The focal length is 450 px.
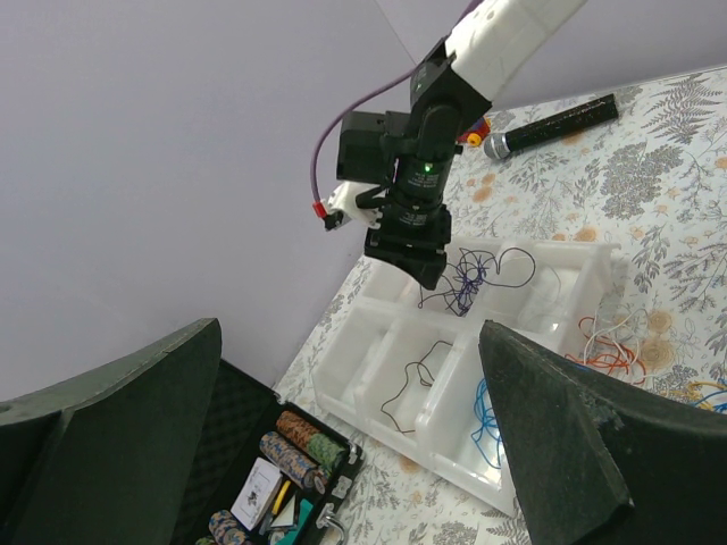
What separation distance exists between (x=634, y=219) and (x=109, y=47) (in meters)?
0.814

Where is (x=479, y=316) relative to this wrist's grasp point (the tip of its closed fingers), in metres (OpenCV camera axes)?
(0.165, 0.033, 0.431)

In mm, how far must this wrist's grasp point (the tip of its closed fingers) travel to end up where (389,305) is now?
560

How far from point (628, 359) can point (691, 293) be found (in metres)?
0.106

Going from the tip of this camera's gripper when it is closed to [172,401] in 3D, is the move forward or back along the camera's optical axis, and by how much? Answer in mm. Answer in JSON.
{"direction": "back", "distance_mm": 40}

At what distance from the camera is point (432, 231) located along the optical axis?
20.72 inches

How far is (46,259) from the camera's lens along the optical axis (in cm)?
65.5

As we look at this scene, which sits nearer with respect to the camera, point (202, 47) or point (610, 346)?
point (610, 346)

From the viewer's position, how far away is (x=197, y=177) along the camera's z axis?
0.775 meters

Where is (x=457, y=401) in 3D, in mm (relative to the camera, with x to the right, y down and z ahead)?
(129, 156, 558)

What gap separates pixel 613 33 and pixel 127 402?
0.938 metres

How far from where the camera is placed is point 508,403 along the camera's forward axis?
12.3 cm

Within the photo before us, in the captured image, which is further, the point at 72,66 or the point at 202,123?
the point at 202,123

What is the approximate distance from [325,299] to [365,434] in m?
0.346

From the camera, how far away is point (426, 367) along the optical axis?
68.1 centimetres

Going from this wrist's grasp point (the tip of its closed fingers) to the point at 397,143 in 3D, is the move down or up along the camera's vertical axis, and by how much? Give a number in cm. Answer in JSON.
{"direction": "up", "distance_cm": 14.8}

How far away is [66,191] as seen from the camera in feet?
2.171

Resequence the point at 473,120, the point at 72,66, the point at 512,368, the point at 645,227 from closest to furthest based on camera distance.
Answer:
the point at 512,368 < the point at 473,120 < the point at 645,227 < the point at 72,66

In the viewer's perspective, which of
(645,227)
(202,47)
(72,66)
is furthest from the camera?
(202,47)

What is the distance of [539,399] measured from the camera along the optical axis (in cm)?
10.3

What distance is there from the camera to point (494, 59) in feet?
1.210

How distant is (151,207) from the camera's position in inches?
28.95

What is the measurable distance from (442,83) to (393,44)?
0.707m

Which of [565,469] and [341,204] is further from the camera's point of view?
[341,204]

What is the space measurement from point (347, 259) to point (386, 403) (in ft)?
1.328

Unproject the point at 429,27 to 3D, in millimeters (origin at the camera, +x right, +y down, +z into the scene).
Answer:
(160, -530, 940)

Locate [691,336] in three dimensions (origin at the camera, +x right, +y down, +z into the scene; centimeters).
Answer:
(37.1, 6.6, 48.4)
